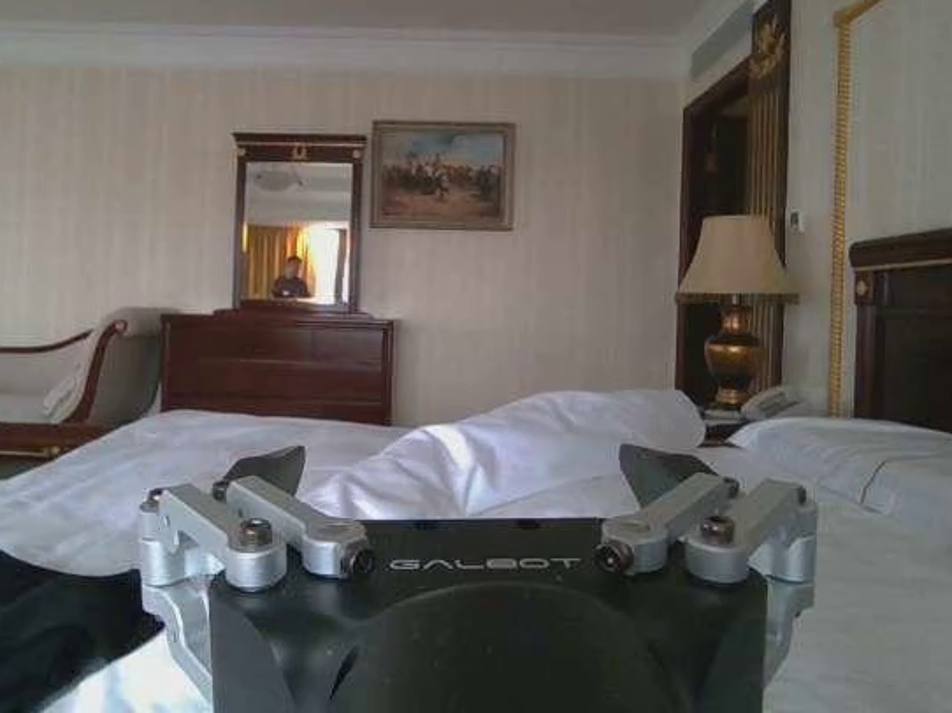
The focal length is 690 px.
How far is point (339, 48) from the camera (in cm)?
390.8
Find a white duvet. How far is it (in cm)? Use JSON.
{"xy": [889, 638], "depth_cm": 84.1}
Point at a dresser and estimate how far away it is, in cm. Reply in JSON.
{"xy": [273, 360], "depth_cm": 344.1}
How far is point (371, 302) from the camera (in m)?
3.896
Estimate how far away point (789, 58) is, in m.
2.681
